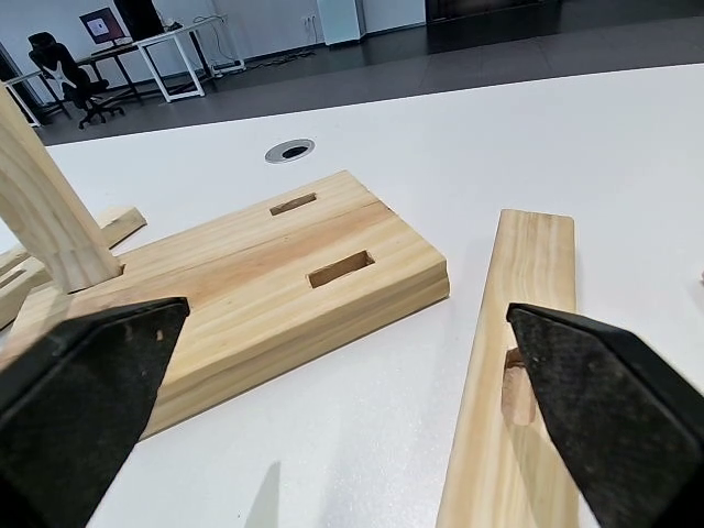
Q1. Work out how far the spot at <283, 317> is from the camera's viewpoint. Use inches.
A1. 6.3 inches

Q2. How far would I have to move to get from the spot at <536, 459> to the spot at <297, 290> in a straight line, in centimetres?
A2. 11.9 centimetres

